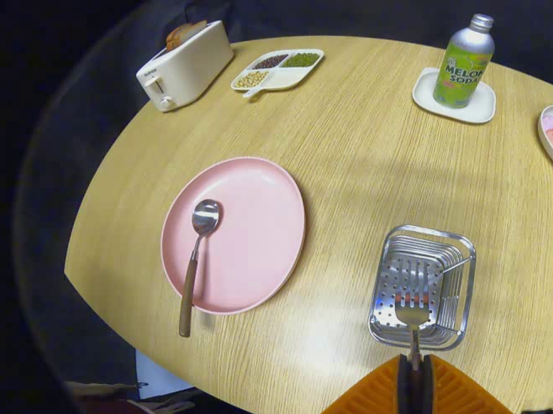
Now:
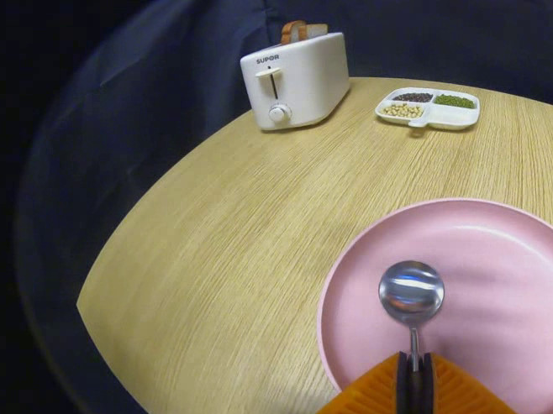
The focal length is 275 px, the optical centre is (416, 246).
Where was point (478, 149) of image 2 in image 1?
[292, 105]
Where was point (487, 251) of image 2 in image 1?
[251, 191]
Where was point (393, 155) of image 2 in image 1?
[230, 121]
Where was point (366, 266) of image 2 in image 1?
[189, 207]
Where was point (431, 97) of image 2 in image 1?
[283, 59]
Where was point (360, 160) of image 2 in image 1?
[209, 130]
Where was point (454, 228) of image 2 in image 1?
[237, 177]
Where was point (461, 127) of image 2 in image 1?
[288, 87]
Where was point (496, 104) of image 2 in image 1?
[348, 53]
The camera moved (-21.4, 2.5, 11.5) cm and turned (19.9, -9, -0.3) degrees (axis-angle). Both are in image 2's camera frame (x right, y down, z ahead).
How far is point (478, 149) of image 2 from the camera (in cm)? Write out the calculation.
In image 1: (292, 105)
Lens distortion: too large to triangulate
Estimated depth ≈ 32.9 cm
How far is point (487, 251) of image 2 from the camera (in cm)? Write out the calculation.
In image 1: (251, 191)
Lens distortion: too large to triangulate
Estimated depth ≈ 21.7 cm
